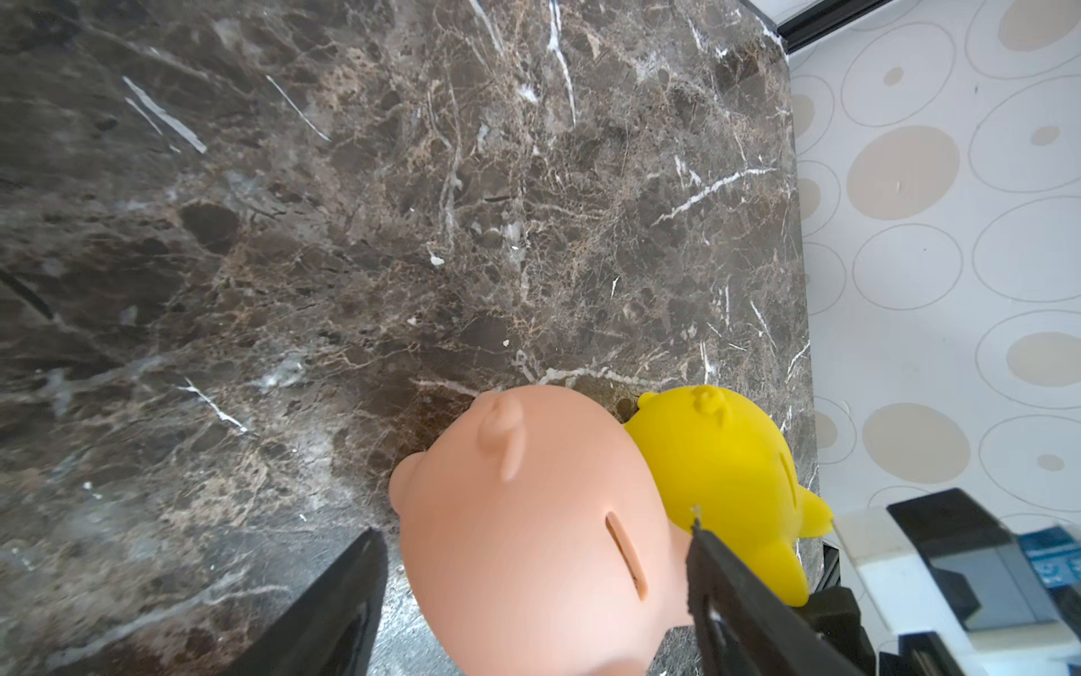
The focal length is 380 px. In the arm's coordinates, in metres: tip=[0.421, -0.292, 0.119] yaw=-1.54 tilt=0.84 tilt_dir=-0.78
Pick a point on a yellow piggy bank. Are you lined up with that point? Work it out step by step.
Yellow piggy bank: pixel (711, 442)
Going straight down, the gripper lands at: (403, 472)
Error right in the image ≈ 0.144 m
Error up in the image ≈ 0.005 m
Image right, in the arm's axes = (cos(yaw), sin(yaw)) = (cos(-1.54), sin(-1.54)) = (0.031, -1.000)
Image up, in the arm's axes = (-sin(yaw), cos(yaw)) = (1.000, 0.031)
Move = error right * image right + error up * image up = 0.144 * (0.031, -1.000) + 0.005 * (1.000, 0.031) = (0.009, -0.144) m
Goal = tip + move = (0.421, -0.292) + (0.009, -0.144) = (0.430, -0.436) m
Length of the move = sqrt(0.009^2 + (-0.144)^2) = 0.144 m
Lined up (within 0.02 m)? 0.144 >= 0.02, so no
